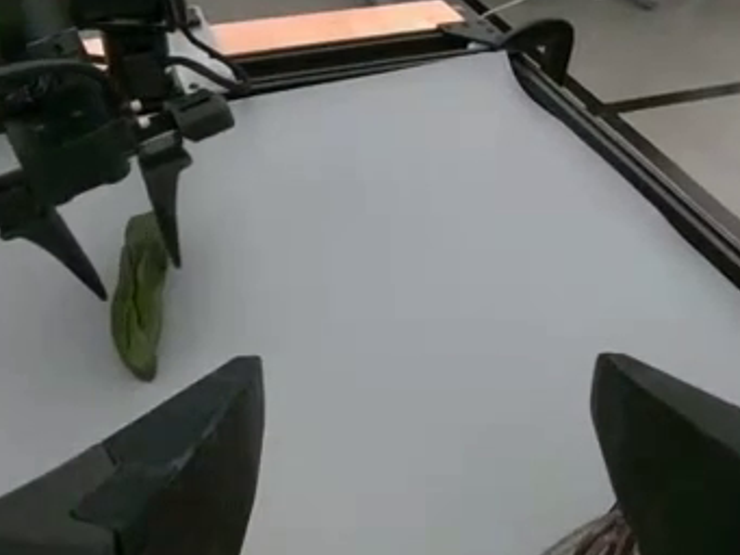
- between the spot at pixel (365, 176) and the spot at pixel (634, 460) which is further from camera
= spot at pixel (365, 176)
- between the spot at pixel (641, 246) and the spot at pixel (196, 341) which is further from camera
= spot at pixel (641, 246)
- between the spot at pixel (487, 100) and the spot at pixel (712, 308) which is further from camera
= spot at pixel (487, 100)
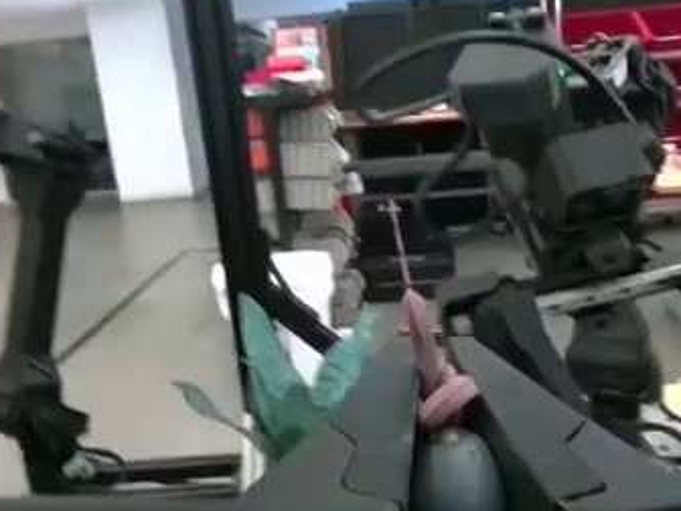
- between the spot at pixel (270, 5) and the spot at pixel (359, 213) which is further from camera
= spot at pixel (270, 5)
- between the spot at pixel (122, 376) and the spot at pixel (367, 445) which is further from camera
= spot at pixel (122, 376)
- between the spot at pixel (319, 217) and the spot at pixel (558, 74) which is further from camera
= spot at pixel (319, 217)
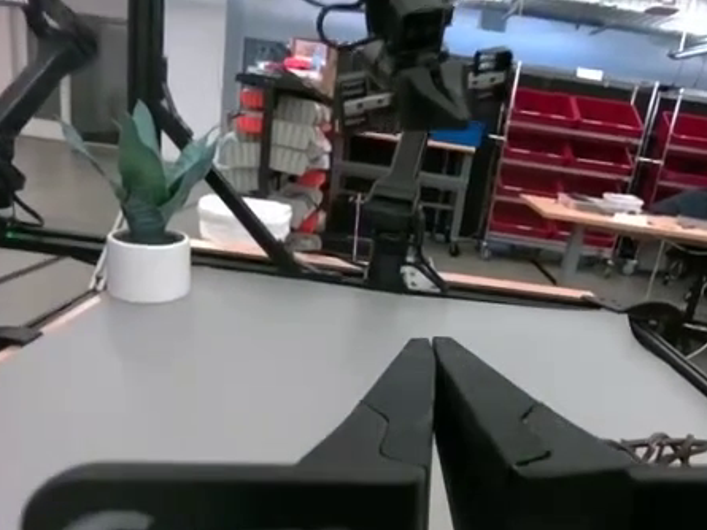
- between the spot at pixel (316, 273) and the spot at pixel (594, 157) which is further from camera
= spot at pixel (594, 157)
- between the spot at pixel (397, 375) and the spot at pixel (351, 354) which is further from camera
= spot at pixel (351, 354)
- between the spot at pixel (596, 246) and the spot at pixel (158, 221) which is further from camera
= spot at pixel (596, 246)
